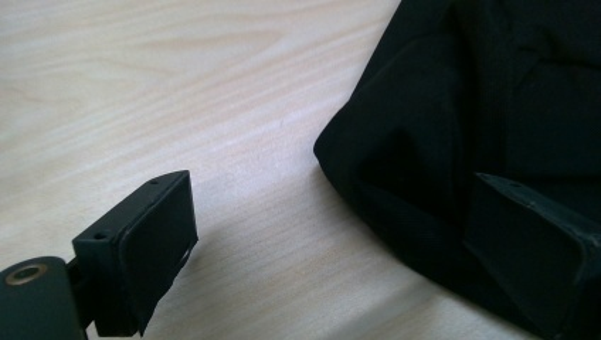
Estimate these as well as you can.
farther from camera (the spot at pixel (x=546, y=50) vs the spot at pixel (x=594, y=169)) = spot at pixel (x=546, y=50)
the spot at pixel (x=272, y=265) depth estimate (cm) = 10
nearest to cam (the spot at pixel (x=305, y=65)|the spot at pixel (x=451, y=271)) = spot at pixel (x=451, y=271)
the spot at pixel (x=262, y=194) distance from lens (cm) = 12
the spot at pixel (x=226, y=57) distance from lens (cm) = 15
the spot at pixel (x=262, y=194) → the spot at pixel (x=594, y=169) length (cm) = 12
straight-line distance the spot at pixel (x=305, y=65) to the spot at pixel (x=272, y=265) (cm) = 9
